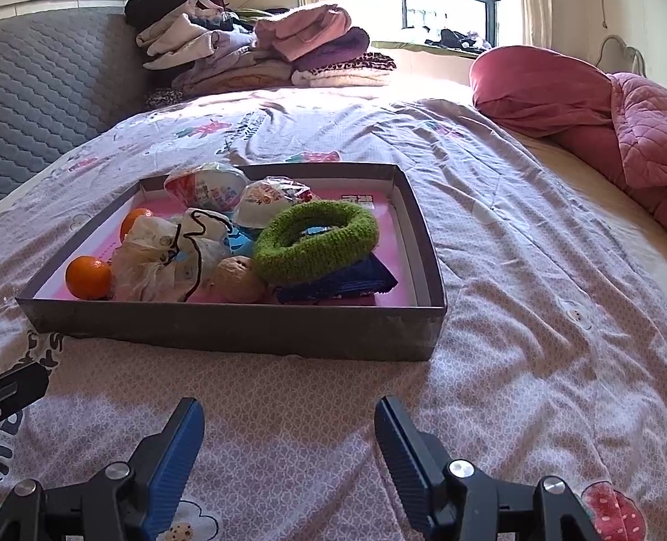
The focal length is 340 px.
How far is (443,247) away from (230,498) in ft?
0.778

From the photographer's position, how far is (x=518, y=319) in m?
0.199

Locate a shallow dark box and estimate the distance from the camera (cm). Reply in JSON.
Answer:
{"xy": [240, 325], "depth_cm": 16.9}

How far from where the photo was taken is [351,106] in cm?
64.3

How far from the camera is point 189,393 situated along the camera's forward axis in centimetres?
15.2

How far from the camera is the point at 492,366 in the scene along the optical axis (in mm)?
168

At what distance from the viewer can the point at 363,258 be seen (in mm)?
183

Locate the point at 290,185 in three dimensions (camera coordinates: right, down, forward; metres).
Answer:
(-0.031, -0.065, 0.250)

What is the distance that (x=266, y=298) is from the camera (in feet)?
0.676

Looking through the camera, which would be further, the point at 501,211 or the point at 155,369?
the point at 501,211

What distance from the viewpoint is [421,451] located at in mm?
80

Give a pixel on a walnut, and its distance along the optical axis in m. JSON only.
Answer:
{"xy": [239, 279], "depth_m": 0.191}

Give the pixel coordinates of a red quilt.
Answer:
(652, 141)

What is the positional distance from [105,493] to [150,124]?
878mm

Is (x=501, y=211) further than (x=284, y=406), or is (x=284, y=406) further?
(x=501, y=211)

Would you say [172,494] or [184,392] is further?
[184,392]

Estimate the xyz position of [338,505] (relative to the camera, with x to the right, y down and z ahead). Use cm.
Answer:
(0.5, 9.4, 11.3)

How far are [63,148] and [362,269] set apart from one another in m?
1.048

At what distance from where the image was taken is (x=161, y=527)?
5.4cm

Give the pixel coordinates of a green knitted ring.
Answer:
(315, 242)

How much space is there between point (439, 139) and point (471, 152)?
5.6 cm

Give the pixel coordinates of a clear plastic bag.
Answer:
(164, 261)
